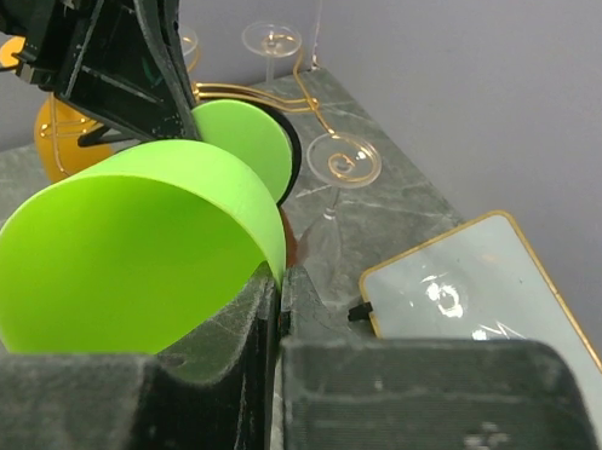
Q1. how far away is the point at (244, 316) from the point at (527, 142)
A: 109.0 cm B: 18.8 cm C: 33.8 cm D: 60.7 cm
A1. D

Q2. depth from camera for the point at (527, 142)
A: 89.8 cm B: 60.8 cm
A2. B

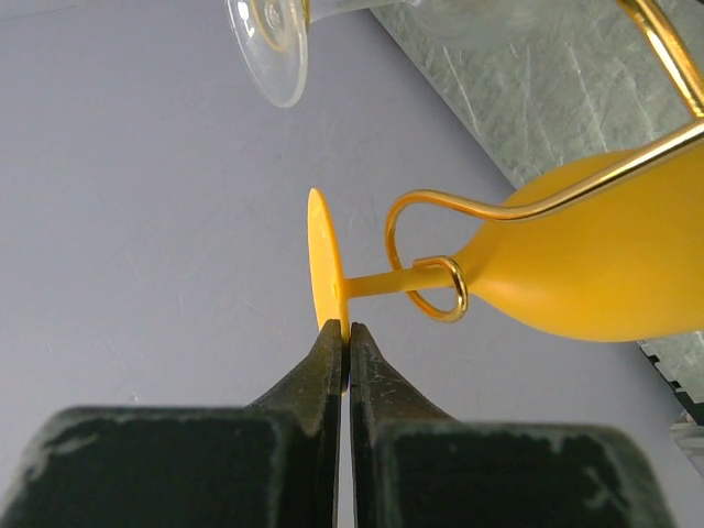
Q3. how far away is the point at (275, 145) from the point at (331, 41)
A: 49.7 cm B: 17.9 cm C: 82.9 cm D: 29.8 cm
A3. B

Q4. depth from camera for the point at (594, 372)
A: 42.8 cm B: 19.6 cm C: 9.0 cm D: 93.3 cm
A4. A

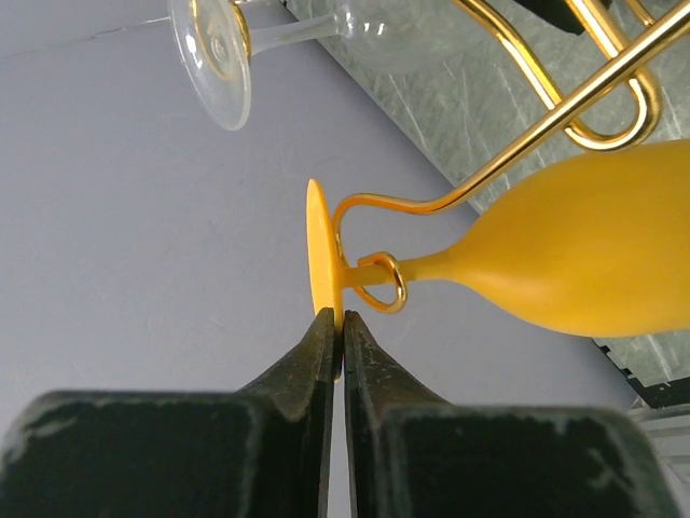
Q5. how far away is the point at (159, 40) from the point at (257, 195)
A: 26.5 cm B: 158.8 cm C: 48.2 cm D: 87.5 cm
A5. A

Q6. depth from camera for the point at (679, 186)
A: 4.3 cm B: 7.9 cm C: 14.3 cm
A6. C

